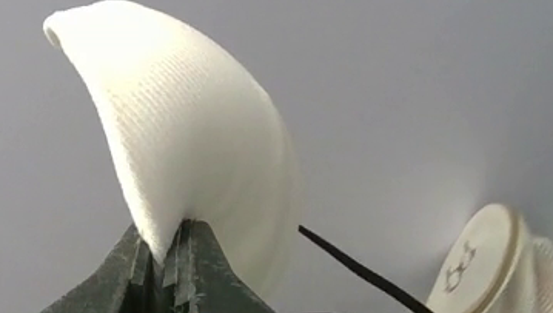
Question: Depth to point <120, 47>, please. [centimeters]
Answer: 12.9 cm

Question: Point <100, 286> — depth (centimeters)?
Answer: 9.8 cm

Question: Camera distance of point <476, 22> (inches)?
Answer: 24.5 in

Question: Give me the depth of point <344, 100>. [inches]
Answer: 26.0 in

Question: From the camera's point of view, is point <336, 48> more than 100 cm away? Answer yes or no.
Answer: No

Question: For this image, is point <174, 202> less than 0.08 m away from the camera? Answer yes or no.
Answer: No

